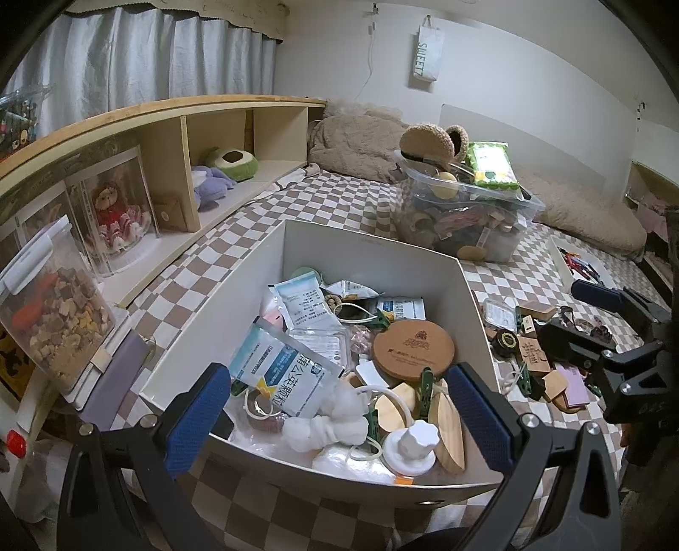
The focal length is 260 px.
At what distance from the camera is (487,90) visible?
0.803 m

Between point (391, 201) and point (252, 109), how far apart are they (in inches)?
27.22

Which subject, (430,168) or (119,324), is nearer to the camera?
(119,324)

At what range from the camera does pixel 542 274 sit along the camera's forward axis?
0.544 metres

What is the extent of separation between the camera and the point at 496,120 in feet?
2.848

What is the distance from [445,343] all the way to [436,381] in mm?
50

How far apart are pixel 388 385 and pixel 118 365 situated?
0.304 meters

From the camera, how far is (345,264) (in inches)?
14.69

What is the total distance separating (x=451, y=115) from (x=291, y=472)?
1.354 m

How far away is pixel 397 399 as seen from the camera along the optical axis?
226mm

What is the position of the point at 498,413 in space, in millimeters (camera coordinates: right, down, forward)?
(55, 42, 68)

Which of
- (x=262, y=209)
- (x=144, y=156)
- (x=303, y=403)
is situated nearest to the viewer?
(x=303, y=403)

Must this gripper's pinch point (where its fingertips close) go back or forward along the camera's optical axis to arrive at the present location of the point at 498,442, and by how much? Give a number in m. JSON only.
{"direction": "back", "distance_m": 0.068}

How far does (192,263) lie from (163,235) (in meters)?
0.124

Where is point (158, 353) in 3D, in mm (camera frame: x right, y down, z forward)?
(-224, 81, 267)

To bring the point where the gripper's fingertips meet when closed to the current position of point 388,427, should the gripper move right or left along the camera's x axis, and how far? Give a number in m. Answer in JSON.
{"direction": "right", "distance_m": 0.047}

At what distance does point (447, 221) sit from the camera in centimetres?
51.1

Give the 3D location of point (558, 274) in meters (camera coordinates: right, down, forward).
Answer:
(0.654, -0.044, 0.560)

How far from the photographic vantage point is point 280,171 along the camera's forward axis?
2.728ft

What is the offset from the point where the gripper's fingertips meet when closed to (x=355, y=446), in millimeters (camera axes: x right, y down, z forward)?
(16, 98, 60)

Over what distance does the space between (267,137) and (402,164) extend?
2.252 ft

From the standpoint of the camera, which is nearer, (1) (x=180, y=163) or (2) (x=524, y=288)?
(1) (x=180, y=163)

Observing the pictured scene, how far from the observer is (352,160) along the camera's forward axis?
35.58 inches

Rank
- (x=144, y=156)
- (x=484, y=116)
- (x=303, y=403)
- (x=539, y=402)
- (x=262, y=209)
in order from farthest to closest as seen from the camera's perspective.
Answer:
(x=484, y=116) > (x=262, y=209) > (x=144, y=156) > (x=539, y=402) > (x=303, y=403)

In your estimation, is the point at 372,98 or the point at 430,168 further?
the point at 372,98

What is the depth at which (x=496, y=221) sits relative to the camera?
19.69 inches

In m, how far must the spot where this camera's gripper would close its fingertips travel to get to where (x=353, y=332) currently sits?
0.180
